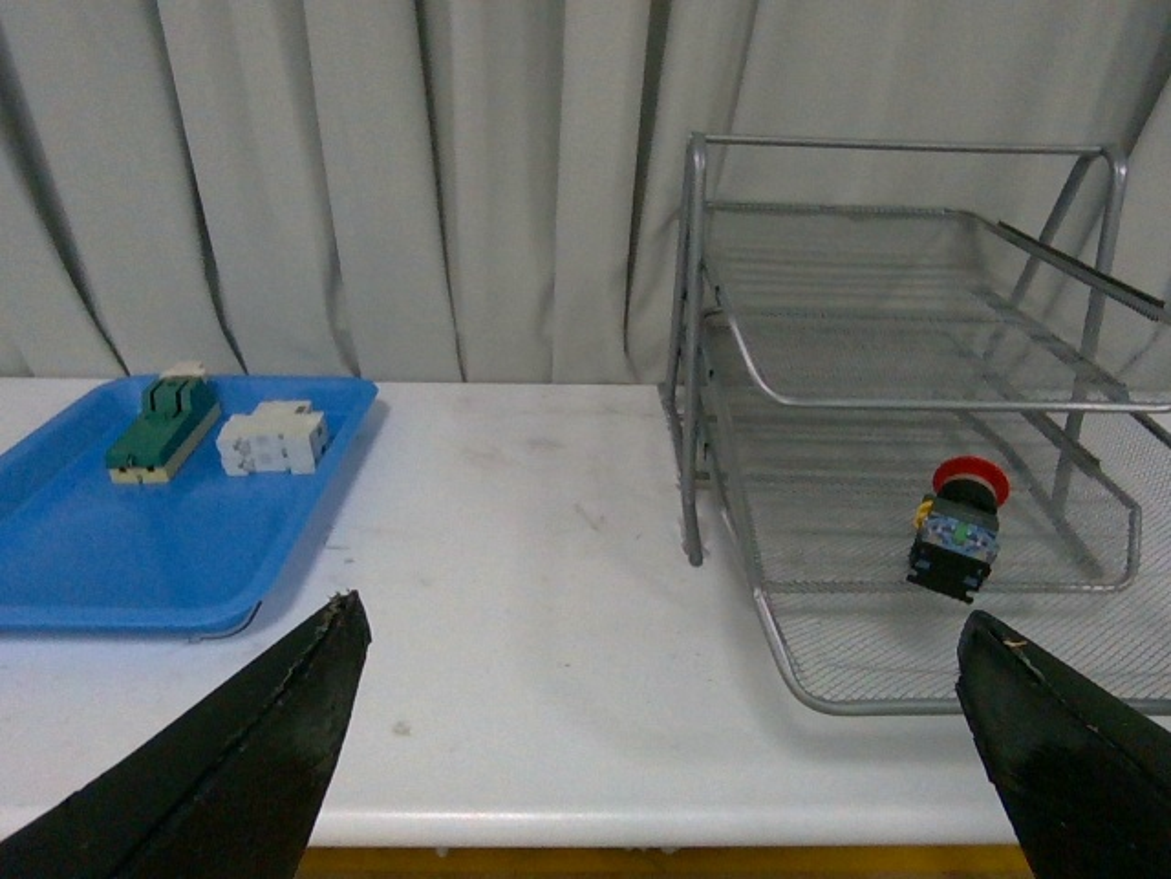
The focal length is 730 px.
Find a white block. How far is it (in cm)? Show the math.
Position in the image: (271, 438)
Opposite edges: (218, 437), (328, 437)
Size in pixels = 328 − 218 = 110 px
Real size ≈ 8.2 cm
Depth = focal length × real size ÷ size in pixels = 730 × 8.2 ÷ 110 = 54.4 cm
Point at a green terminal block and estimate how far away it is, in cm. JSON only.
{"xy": [161, 427], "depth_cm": 59.5}
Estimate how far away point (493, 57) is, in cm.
56.4
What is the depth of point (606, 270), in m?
0.655
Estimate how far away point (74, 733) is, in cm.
38.6
